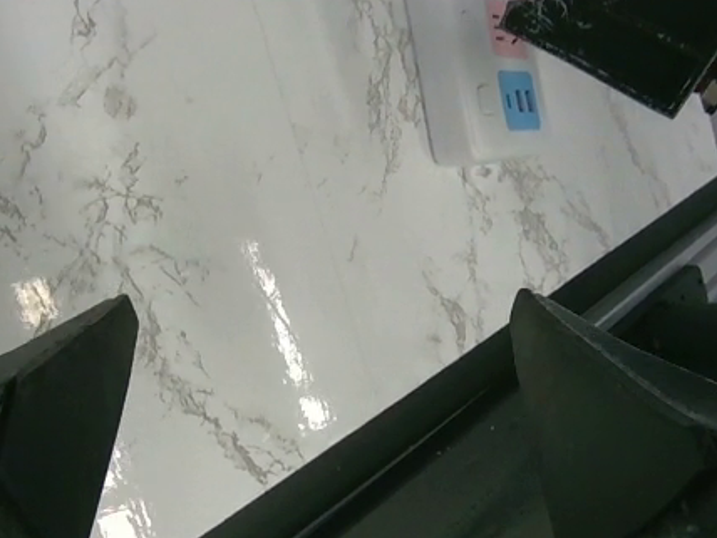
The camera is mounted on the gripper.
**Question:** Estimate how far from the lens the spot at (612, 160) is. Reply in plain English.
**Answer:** It's 0.507m away.

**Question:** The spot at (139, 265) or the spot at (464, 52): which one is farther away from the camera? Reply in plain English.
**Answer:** The spot at (464, 52) is the more distant one.

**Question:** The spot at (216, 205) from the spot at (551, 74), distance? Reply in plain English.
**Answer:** About 0.292m.

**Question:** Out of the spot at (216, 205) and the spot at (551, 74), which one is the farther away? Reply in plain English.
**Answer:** The more distant is the spot at (551, 74).

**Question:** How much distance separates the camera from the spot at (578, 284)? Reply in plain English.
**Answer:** 0.463m from the camera.

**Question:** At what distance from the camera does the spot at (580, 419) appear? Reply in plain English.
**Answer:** Its depth is about 0.114m.

